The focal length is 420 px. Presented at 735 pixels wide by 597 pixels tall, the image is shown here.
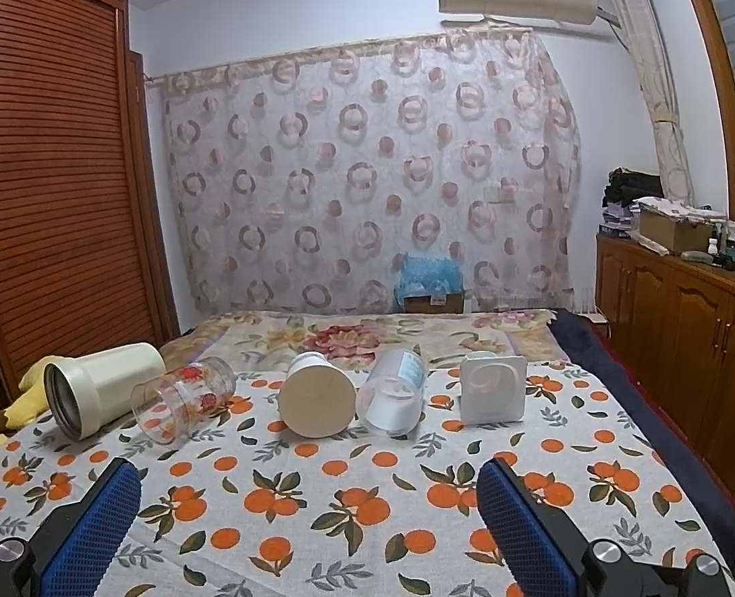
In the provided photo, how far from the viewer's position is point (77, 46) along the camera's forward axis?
92.2cm

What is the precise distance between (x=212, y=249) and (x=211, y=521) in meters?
2.267

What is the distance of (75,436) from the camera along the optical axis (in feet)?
1.156

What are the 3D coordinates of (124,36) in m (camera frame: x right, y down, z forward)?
(-0.860, -1.048, 1.153)

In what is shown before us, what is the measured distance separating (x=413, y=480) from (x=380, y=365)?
122mm

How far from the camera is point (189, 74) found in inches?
81.41

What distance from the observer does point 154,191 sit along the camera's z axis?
2.041 metres

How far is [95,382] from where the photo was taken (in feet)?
1.163

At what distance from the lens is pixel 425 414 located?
0.390 metres

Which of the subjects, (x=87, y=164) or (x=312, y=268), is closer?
(x=87, y=164)

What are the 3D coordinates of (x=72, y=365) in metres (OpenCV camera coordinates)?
(-0.301, 0.062, 0.346)

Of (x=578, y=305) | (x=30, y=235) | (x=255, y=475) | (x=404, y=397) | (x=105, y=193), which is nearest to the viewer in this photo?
(x=255, y=475)

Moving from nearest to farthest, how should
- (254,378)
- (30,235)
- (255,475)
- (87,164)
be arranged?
(255,475)
(254,378)
(30,235)
(87,164)

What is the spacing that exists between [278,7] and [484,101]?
1282 mm

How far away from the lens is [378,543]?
9.19 inches

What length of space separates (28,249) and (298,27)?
75.24 inches

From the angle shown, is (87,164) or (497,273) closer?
(87,164)

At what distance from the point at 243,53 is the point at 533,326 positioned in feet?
6.834

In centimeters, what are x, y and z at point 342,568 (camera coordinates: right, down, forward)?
(-1.0, 16.2, 21.3)

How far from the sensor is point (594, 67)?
1.860m

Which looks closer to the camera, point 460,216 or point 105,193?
point 105,193

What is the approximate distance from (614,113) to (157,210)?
8.773 feet

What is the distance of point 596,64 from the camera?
6.074 feet
